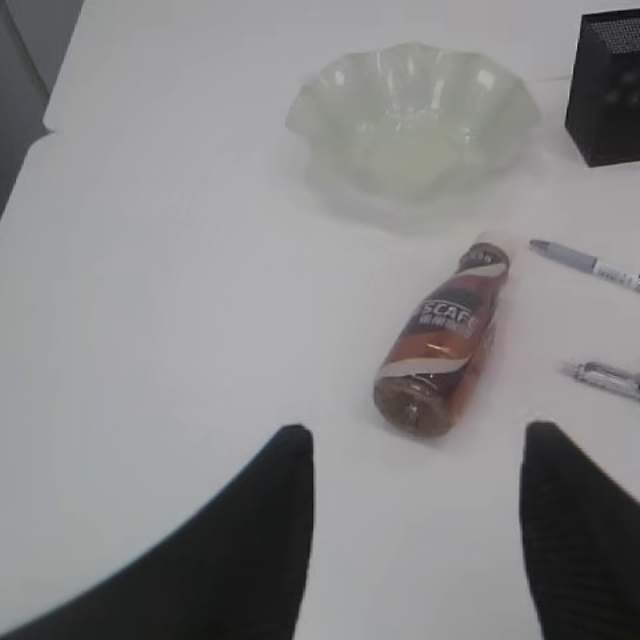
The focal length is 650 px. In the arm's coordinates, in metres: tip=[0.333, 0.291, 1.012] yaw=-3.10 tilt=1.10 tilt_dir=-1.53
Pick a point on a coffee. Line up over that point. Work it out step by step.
Coffee: at (443, 356)
Spot straight below the gripper: below the picture
Offset right in the picture ≈ 0.021 m
Offset up in the picture ≈ 0.180 m
Picture right, in the arm's axes = (cos(yaw), sin(yaw)) = (cos(-3.10), sin(-3.10)) = (-0.999, -0.042)
Picture up, in the arm's axes = (-sin(yaw), cos(yaw)) = (0.042, -0.999)
Move = offset right × picture right + offset up × picture up = 0.021 × (-0.999, -0.042) + 0.180 × (0.042, -0.999) = (-0.013, -0.181) m
Goal = tip + move = (0.333, 0.291) + (-0.013, -0.181) = (0.320, 0.110) m
Length of the move = √((-0.013)² + (-0.181)²) = 0.181 m
Already lined up (within 0.02 m)? 0.181 ≥ 0.02, so no
